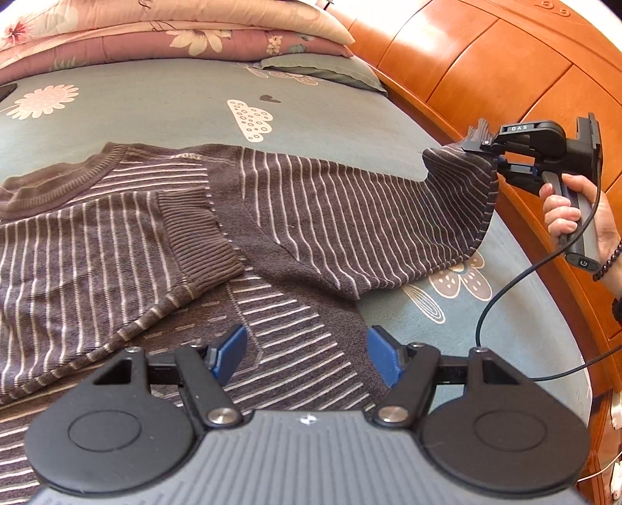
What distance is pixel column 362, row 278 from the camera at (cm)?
roughly 26.1 cm
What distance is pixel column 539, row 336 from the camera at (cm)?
roughly 35.8 cm
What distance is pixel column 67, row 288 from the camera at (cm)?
roughly 16.5 cm
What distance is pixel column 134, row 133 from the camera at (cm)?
roughly 29.9 cm
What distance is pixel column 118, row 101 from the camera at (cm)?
roughly 33.3 cm
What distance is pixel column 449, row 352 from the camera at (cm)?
roughly 27.6 cm
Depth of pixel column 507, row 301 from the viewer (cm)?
roughly 37.4 cm
